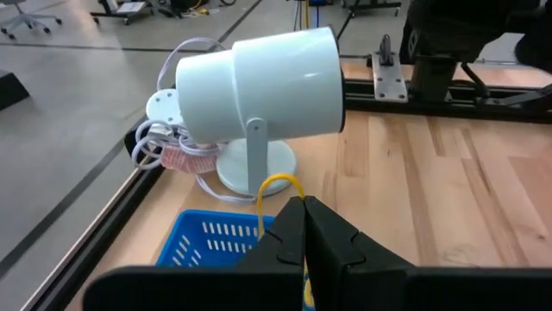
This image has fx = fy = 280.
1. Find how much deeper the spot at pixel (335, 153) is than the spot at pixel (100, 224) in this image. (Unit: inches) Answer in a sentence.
How much farther the spot at pixel (335, 153) is than the spot at pixel (100, 224) from the camera: 3.6 inches.
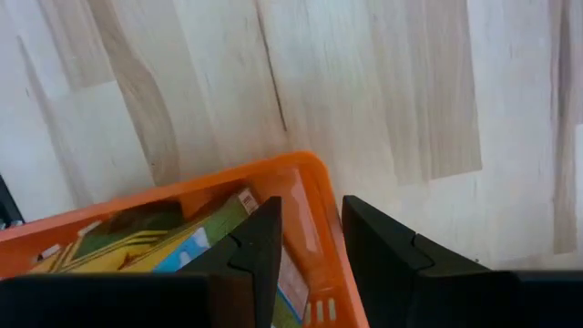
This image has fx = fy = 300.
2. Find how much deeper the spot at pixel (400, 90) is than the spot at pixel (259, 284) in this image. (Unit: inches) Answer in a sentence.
How much farther the spot at pixel (400, 90) is than the spot at pixel (259, 284) from the camera: 3.3 inches.
